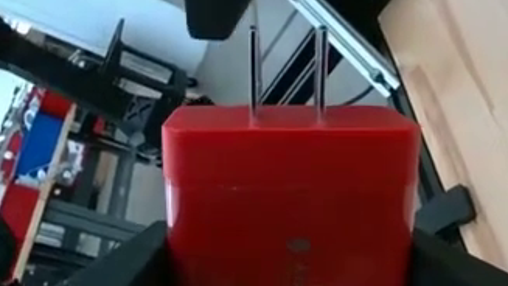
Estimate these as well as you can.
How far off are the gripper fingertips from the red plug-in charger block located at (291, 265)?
roughly 18 mm
